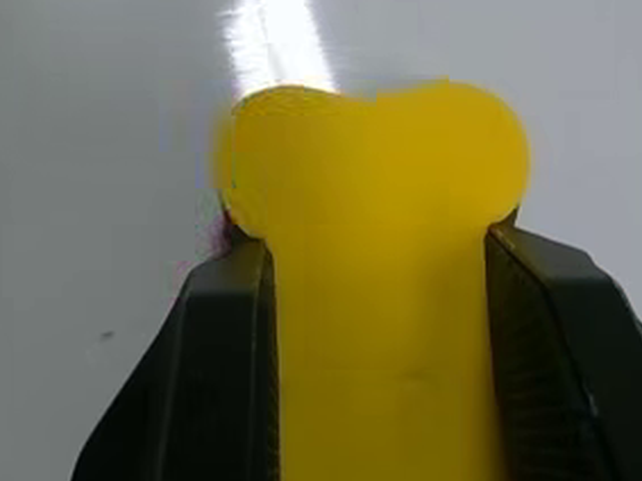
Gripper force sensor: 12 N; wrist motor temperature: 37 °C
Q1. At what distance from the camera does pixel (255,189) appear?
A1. It's roughly 3.9 inches from the lens.

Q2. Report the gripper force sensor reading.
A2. 12 N

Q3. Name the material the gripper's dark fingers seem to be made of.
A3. black plastic or rubber

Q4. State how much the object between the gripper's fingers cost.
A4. The photo can't show what the object cost, so I can't tell.

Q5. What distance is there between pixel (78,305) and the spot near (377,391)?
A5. Roughly 1.9 inches in a straight line.

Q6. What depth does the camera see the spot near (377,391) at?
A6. About 3.6 inches.

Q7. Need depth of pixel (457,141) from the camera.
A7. Depth: 4.0 inches.

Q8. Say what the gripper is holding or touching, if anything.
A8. a smooth yellow object

